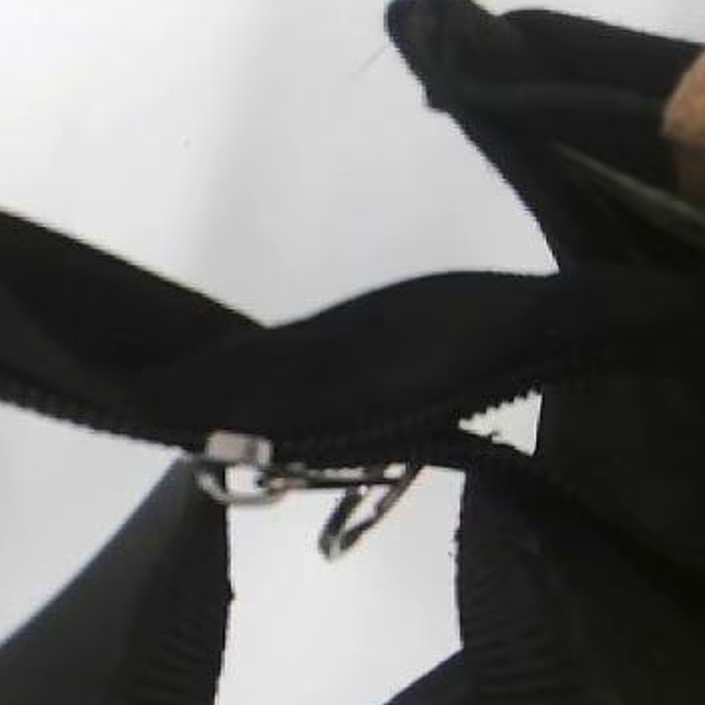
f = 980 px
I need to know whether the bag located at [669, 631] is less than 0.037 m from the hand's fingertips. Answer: no
